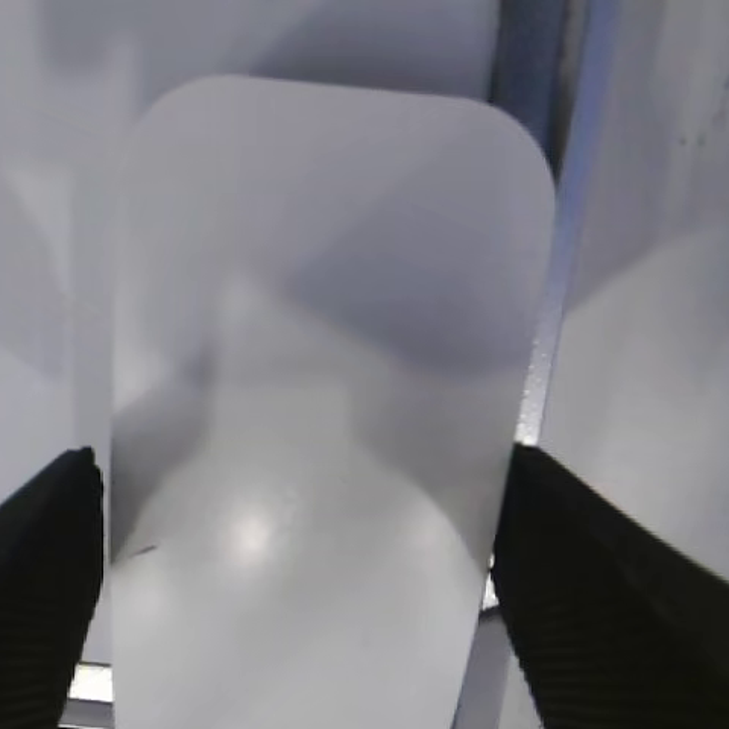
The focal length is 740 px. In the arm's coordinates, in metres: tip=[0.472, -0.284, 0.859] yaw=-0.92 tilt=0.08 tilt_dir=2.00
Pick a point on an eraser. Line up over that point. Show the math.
Eraser: at (321, 381)
Where the gripper would land: (294, 493)
Gap right in the image ≈ 0.005 m
Gap up in the image ≈ 0.024 m
Image right, in the arm's axes = (cos(yaw), sin(yaw)) = (cos(-0.92), sin(-0.92)) = (0.606, -0.796)
Image up, in the arm's axes = (-sin(yaw), cos(yaw)) = (0.796, 0.606)
Move = gap right × image right + gap up × image up = 0.005 × (0.606, -0.796) + 0.024 × (0.796, 0.606) = (0.022, 0.011) m
Target = tip + move = (0.472, -0.284) + (0.022, 0.011) = (0.494, -0.273) m
Distance to move = √(0.022² + 0.011²) = 0.025 m
Lined up before moving (within 0.02 m)? 0.025 ≥ 0.02, so no
